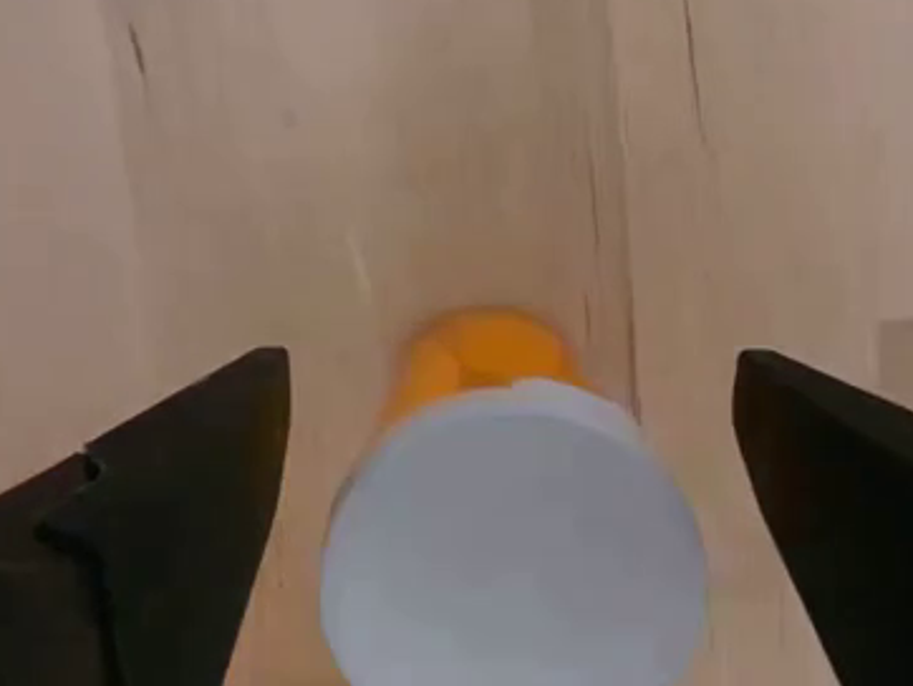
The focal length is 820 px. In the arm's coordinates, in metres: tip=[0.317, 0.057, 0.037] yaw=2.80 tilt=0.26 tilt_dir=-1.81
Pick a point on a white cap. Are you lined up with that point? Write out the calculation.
White cap: at (510, 530)
Going straight down, the gripper lands at: (524, 378)
Offset right in the picture ≈ -0.002 m
Offset up in the picture ≈ -0.011 m
Picture right, in the arm's axes = (cos(yaw), sin(yaw)) = (cos(2.80), sin(2.80)) = (-0.942, 0.335)
Picture up, in the arm's axes = (-sin(yaw), cos(yaw)) = (-0.335, -0.942)
Move = offset right * picture right + offset up * picture up = -0.002 * (-0.942, 0.335) + (-0.011) * (-0.335, -0.942) = (0.006, 0.010) m
New position = tip + move = (0.317, 0.057) + (0.006, 0.010) = (0.323, 0.067) m
Distance to move = sqrt(0.006^2 + 0.010^2) = 0.012 m
Lined up (within 0.02 m)? 0.012 < 0.02, so yes
